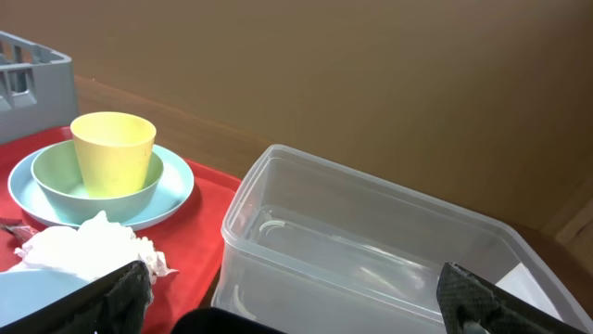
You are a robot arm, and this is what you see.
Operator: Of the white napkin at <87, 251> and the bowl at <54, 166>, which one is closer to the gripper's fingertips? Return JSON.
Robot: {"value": "white napkin"}
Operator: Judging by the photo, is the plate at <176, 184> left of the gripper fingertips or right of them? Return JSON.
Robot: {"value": "left"}
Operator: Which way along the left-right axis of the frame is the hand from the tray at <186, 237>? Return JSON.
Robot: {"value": "right"}
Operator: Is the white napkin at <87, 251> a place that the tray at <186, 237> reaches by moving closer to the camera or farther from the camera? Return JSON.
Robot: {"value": "closer"}
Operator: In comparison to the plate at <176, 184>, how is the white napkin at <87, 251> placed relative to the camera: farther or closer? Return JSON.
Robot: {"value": "closer"}
